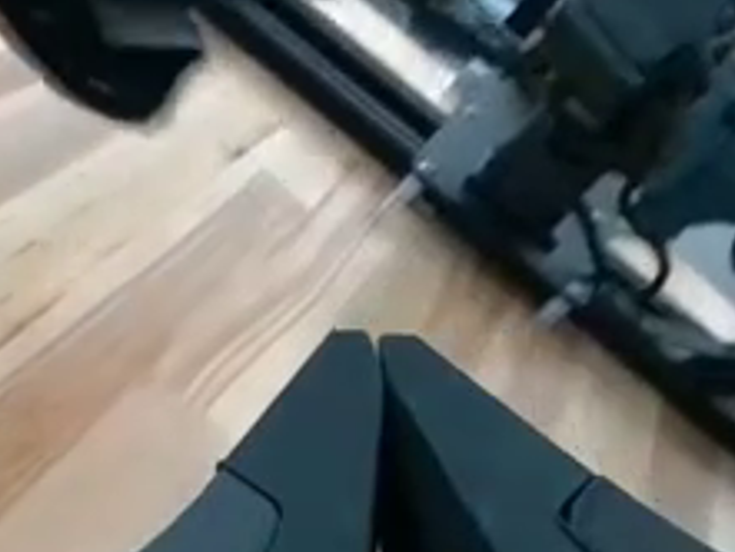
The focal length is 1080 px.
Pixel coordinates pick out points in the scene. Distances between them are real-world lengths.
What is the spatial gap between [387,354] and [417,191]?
53.3cm

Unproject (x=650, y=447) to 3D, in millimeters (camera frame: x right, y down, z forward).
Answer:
(151, 91, 601)

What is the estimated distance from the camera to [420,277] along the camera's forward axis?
582 mm

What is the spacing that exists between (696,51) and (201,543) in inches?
21.05

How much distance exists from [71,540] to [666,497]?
33.8 cm

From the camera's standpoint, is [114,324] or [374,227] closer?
[114,324]

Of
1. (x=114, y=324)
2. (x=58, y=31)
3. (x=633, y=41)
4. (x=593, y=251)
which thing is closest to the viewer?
(x=58, y=31)

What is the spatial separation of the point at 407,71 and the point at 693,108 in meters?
0.215

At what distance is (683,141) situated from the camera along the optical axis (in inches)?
23.02

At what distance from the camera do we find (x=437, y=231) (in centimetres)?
62.5

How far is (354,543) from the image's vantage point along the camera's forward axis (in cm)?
6.6

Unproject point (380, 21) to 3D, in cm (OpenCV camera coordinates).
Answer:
(0.8, -18.3, 76.4)

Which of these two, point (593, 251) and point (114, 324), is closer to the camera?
point (114, 324)

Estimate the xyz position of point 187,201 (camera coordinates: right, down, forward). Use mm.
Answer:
(-86, -36, 507)

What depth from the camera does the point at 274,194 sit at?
55.2cm

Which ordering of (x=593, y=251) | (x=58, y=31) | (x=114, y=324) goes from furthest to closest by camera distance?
(x=593, y=251), (x=114, y=324), (x=58, y=31)

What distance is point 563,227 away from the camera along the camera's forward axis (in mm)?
655

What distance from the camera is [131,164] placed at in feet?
1.635

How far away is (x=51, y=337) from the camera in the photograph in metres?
0.399

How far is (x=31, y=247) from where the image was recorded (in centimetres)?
42.5

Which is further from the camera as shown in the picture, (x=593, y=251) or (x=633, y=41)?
(x=593, y=251)

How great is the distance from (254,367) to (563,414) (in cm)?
19.2

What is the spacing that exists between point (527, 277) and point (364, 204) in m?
0.107
